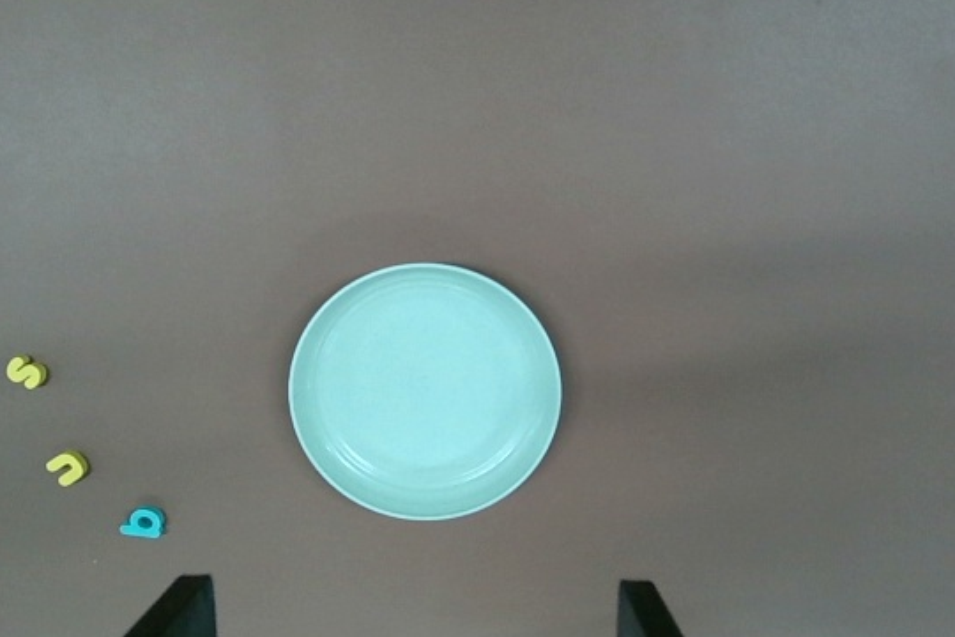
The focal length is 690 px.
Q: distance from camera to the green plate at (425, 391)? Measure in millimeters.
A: 522 millimeters
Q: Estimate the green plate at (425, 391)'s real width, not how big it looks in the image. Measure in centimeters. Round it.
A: 20 centimeters
